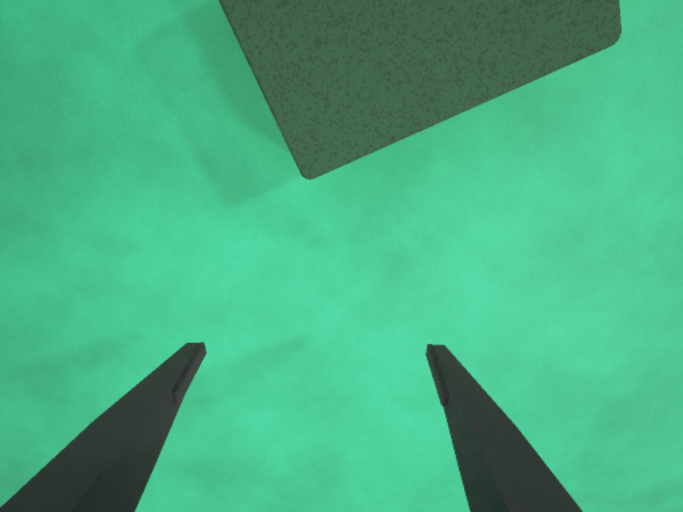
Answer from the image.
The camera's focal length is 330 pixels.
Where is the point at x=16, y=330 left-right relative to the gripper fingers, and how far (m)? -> left: 0.160
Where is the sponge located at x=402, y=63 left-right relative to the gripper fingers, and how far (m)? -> right: 0.028
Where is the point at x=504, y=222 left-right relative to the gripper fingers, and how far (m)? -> right: 0.085
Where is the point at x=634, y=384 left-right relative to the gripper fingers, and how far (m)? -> right: 0.179
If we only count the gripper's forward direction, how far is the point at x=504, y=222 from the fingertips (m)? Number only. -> 0.047
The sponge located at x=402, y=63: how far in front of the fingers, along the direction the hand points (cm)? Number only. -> 1.7
